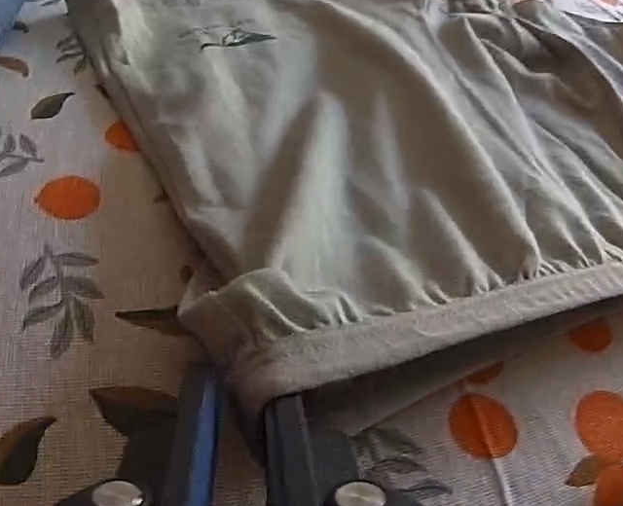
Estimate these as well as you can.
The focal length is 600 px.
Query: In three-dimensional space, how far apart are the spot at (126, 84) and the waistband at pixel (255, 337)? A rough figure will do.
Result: about 139mm
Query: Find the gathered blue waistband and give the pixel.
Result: no gathered blue waistband visible
